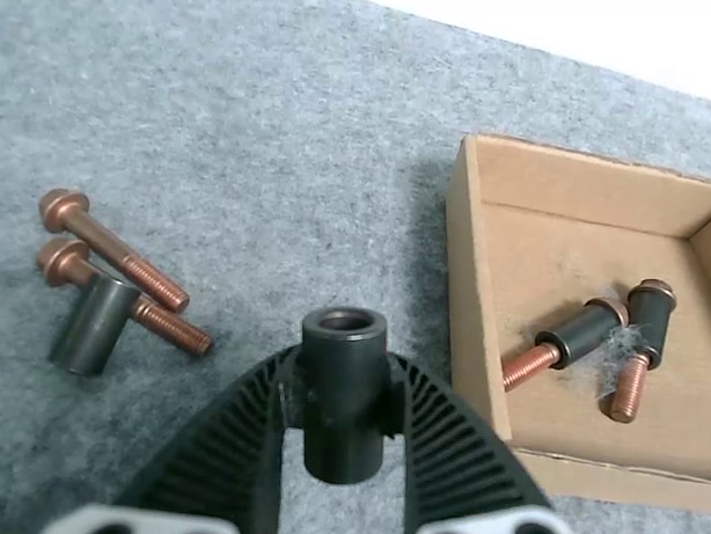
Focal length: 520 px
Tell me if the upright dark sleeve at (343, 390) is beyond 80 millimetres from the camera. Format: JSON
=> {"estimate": true}
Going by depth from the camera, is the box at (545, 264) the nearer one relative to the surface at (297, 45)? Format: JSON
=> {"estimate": true}
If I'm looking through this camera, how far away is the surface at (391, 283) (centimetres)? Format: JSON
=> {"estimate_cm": 23.5}
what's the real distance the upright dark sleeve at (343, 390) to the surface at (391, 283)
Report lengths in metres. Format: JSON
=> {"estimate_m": 0.126}
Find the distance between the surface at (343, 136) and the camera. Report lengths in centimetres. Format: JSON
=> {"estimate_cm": 29.5}
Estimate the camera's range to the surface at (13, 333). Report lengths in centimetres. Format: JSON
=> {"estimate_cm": 19.2}
